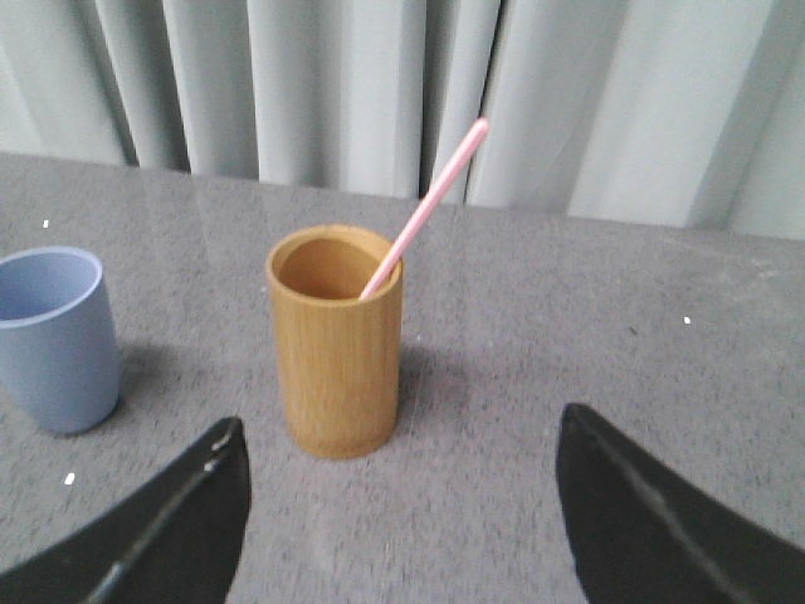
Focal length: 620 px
Operator: Getting the blue cup to the bamboo cylinder means moving it which way on screen, right or left?
Robot: right
Operator: Determine whether a 40 centimetres forward translation of the gripper leaves the fingertips short of the point level with the blue cup.
Robot: no
